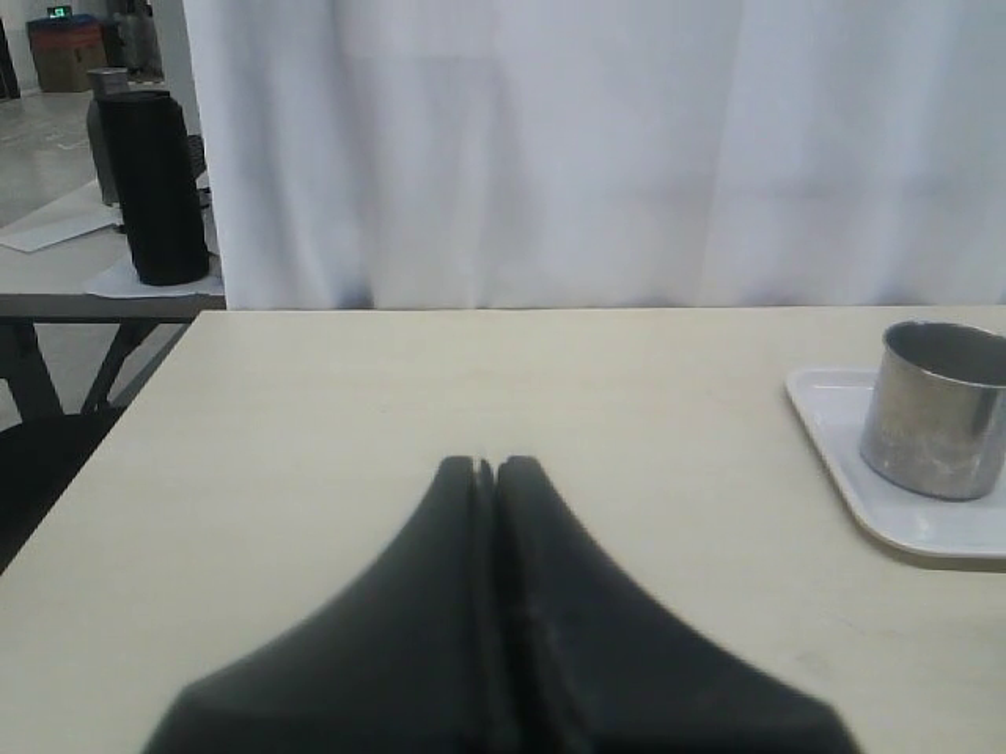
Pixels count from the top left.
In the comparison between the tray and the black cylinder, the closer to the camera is the tray.
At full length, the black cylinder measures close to 184 mm.
